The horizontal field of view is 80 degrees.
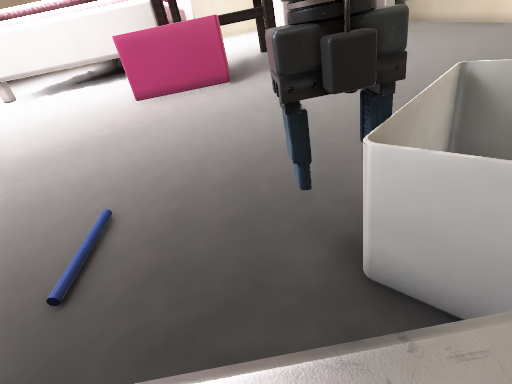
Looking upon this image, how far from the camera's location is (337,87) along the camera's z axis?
0.205m

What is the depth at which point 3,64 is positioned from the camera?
1.742 m

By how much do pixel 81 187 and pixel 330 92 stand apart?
18.59 inches

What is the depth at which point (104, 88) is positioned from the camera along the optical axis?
1.641 m

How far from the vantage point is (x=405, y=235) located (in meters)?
0.201

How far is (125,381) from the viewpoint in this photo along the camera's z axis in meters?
0.211

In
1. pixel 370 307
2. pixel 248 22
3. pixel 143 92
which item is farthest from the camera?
pixel 248 22

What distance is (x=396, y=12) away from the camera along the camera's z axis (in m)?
0.205

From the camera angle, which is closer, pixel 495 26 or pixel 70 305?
pixel 70 305

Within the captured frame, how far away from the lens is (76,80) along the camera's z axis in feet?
7.882

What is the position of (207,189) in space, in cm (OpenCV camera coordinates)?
(-6.9, -0.4, 43.2)

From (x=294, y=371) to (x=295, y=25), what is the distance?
0.710ft

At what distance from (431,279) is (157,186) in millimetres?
385

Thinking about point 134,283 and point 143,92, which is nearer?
point 134,283

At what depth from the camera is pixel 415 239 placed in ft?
0.646

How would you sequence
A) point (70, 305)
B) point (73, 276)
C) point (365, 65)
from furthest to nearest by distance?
point (73, 276), point (70, 305), point (365, 65)

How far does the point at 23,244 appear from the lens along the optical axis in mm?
393

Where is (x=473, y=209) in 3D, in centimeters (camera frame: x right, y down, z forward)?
(11.7, 0.9, 16.3)

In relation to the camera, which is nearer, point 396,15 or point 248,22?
point 396,15

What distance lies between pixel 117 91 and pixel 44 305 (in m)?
1.380

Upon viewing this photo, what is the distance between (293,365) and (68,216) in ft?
1.533

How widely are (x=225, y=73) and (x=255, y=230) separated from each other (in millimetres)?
916

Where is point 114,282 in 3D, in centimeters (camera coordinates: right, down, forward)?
(-13.9, 8.9, 30.0)
